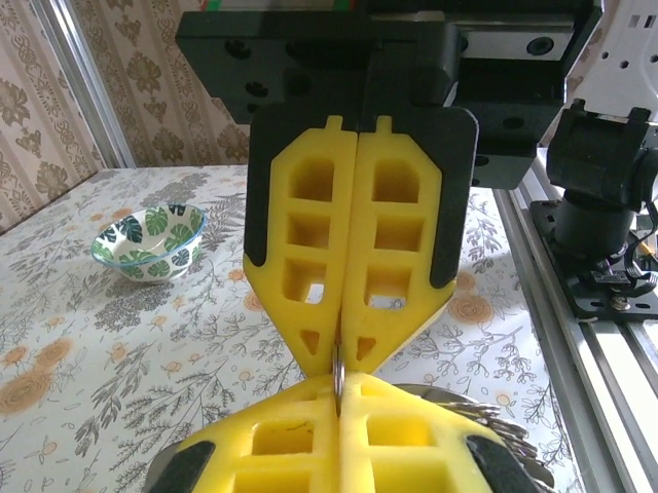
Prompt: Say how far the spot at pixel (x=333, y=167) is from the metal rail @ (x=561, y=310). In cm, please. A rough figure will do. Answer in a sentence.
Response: It's about 34 cm.

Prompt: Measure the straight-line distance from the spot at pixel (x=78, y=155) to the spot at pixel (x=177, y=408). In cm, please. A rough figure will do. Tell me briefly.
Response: 63 cm

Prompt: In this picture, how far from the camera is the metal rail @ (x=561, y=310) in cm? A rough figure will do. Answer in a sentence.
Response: I'd estimate 36 cm.

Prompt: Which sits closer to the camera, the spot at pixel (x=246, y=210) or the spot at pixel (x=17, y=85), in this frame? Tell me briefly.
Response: Looks like the spot at pixel (x=246, y=210).

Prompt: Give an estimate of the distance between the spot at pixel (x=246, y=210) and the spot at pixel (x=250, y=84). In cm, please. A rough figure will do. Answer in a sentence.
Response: My estimate is 4 cm.

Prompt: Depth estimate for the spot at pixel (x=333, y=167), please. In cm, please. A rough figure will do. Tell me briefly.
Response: Approximately 9 cm.

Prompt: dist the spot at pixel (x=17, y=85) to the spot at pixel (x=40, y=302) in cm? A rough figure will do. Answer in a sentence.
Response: I get 40 cm.

